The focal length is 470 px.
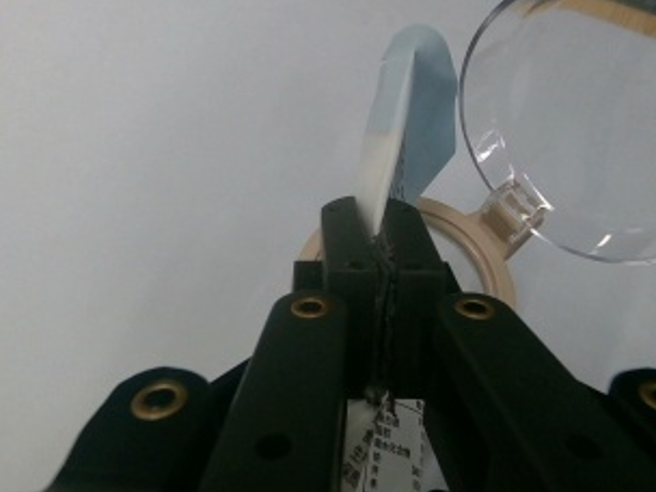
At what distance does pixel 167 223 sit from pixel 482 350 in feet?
0.82

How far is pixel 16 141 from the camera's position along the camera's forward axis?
0.31m

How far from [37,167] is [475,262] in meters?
0.28

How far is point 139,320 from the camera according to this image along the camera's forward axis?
266 millimetres

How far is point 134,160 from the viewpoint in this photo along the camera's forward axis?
301mm

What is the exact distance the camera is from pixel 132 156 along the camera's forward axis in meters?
0.30

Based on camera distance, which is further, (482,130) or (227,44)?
(227,44)

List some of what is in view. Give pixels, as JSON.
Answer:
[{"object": "lens", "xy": [622, 119]}, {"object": "packet", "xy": [400, 128]}]

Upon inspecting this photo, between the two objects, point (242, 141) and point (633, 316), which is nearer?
point (633, 316)

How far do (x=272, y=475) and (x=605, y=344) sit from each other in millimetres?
253

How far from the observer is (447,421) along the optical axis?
0.08 metres

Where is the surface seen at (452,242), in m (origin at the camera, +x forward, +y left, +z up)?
(0.180, -0.048, 0.001)

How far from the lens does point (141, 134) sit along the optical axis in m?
0.31

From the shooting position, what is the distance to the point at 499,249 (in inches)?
6.74

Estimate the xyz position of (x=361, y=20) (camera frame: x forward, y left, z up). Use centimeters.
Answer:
(32.6, -2.3, 15.7)

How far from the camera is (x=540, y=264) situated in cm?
26.3

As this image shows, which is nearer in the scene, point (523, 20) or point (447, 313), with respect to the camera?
point (447, 313)

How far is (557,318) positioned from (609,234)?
0.13m
